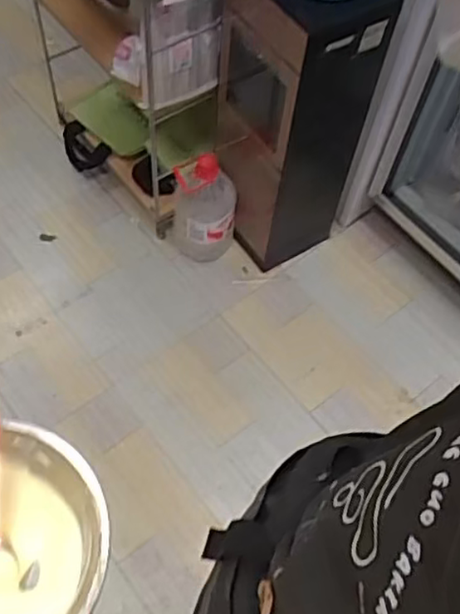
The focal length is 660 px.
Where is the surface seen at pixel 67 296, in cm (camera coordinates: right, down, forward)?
(-43.2, -2.9, 174.5)

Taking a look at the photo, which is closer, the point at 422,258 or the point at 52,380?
the point at 52,380

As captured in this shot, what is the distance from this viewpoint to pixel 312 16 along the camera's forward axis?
3.909ft

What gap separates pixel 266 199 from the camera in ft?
5.714

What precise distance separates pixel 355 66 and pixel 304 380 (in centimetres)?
75.5

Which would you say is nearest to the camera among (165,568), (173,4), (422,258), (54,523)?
(54,523)

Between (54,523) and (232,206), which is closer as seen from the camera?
(54,523)

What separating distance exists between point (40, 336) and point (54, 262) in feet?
0.686

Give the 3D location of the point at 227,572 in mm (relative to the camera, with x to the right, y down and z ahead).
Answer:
(-2, 225, 563)

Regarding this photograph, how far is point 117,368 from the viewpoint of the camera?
5.411 ft

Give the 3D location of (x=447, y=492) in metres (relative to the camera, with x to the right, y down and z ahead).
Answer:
(0.107, 0.091, 0.327)

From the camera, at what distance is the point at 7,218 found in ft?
5.747

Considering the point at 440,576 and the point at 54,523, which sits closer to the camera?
the point at 440,576

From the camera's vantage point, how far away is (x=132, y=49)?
137.2 centimetres

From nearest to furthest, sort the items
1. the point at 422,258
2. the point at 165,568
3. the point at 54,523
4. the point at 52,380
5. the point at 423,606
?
the point at 423,606 → the point at 54,523 → the point at 165,568 → the point at 52,380 → the point at 422,258

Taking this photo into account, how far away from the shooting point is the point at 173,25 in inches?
50.97

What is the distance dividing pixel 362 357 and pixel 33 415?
831 mm

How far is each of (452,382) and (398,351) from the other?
0.150m

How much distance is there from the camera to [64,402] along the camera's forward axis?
5.196 feet

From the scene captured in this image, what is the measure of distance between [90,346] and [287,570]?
1300mm

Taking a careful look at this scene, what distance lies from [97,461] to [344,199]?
916 mm

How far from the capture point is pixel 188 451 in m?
1.567

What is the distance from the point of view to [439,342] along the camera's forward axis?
1.705 meters
